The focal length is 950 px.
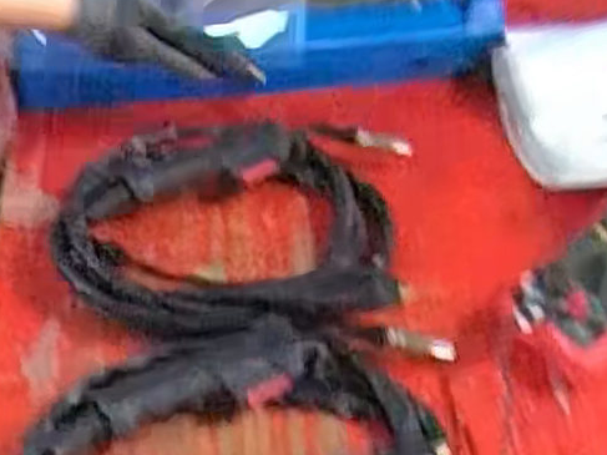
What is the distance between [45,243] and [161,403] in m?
0.215

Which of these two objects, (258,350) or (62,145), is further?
(62,145)

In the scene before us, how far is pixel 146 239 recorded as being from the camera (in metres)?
0.843

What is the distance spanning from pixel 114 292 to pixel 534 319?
340mm

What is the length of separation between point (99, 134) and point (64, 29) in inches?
6.51

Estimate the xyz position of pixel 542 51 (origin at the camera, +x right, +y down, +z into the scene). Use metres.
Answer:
(0.259, -0.190, 1.014)

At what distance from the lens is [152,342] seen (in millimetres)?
758

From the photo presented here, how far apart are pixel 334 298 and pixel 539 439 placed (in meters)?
0.191

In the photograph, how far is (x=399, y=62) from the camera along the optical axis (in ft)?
3.294

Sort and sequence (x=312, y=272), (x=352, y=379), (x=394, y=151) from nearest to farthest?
1. (x=352, y=379)
2. (x=312, y=272)
3. (x=394, y=151)

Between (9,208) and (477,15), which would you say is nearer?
(9,208)

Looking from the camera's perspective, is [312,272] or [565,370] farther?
[312,272]

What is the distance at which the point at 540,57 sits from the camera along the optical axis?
100.8cm

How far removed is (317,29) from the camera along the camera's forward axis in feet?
3.116

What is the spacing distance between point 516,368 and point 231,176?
0.325 m

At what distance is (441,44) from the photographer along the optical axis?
1.007 metres

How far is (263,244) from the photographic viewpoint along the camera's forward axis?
0.845 metres

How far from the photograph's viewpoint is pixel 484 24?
1001mm

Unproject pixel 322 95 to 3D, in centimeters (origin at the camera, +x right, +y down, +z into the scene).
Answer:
(2.0, -14.0, 100.2)

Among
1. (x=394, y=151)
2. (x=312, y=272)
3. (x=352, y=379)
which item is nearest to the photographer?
(x=352, y=379)

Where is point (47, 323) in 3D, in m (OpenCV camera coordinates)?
(-0.211, 0.079, 0.796)

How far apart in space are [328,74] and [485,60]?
0.570 feet

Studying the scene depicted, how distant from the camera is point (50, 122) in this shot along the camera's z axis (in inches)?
39.84
